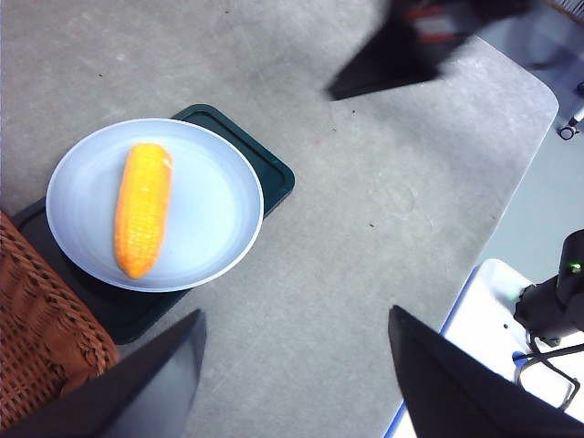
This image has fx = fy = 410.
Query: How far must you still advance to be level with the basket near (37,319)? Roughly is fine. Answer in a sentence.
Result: Projected onto the approach axis, the distance from the fingertips to the basket comes to 7 inches.
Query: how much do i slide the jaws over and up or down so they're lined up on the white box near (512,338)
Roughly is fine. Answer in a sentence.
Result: Aiming the tool tip at the white box without moving forward requires 9 inches to the right and 9 inches down.
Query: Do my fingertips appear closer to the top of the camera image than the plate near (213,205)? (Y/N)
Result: N.
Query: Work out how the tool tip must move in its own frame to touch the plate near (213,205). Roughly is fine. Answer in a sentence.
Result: The TCP reaches the plate near (213,205) after a tool-frame translation of 4 inches to the left, 3 inches down and 13 inches forward.
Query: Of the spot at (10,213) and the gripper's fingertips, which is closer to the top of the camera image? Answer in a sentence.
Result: The spot at (10,213) is closer to the top edge than the gripper's fingertips.
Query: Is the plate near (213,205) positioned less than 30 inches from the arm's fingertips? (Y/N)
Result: Y.
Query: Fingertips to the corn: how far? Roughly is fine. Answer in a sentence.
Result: From the end effector fingertips to the corn it is 12 inches.
